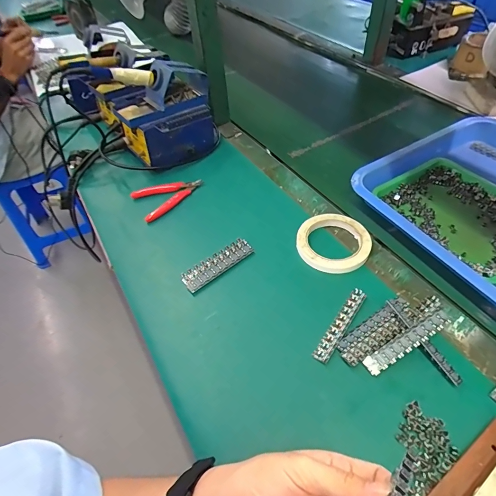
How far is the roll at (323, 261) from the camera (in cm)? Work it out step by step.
Opposite edges: (296, 244), (372, 244)
Actual span ≈ 11.2 cm
Span in the image = 372 − 296 = 76 px
Focal length ≈ 340 px
Distance from the camera = focal length × actual span ÷ span in the image = 340 × 11.2 ÷ 76 = 50.1 cm
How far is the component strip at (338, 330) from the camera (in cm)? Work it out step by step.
Opposite edges: (361, 290), (317, 360)
Actual span ≈ 10.2 cm
Span in the image = √((361 − 317)² + (360 − 290)²) = 83 px
Distance from the camera = focal length × actual span ÷ span in the image = 340 × 10.2 ÷ 83 = 41.8 cm
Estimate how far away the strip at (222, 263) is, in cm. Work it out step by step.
Opposite edges: (185, 286), (248, 242)
Actual span ≈ 11.0 cm
Span in the image = √((248 − 185)² + (286 − 242)²) = 77 px
Distance from the camera = focal length × actual span ÷ span in the image = 340 × 11.0 ÷ 77 = 48.6 cm
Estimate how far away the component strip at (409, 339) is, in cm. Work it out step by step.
Opposite edges: (367, 369), (445, 314)
Actual span ≈ 10.7 cm
Span in the image = √((445 − 367)² + (369 − 314)²) = 95 px
Distance from the camera = focal length × actual span ÷ span in the image = 340 × 10.7 ÷ 95 = 38.3 cm
